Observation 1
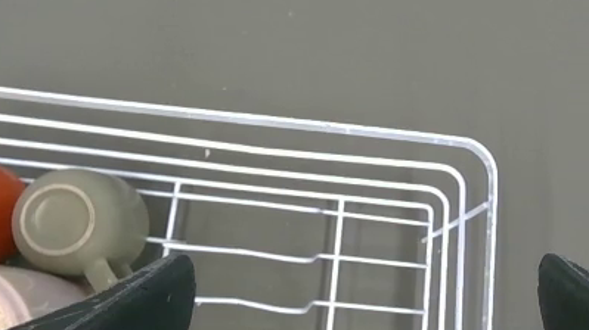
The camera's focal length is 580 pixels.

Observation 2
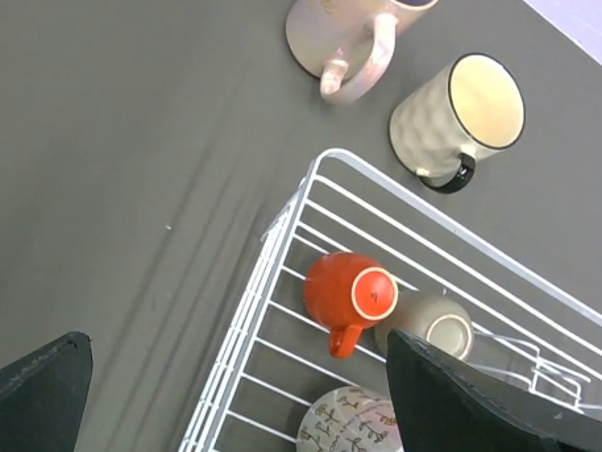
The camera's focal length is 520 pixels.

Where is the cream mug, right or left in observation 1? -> Left
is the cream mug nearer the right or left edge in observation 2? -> Right
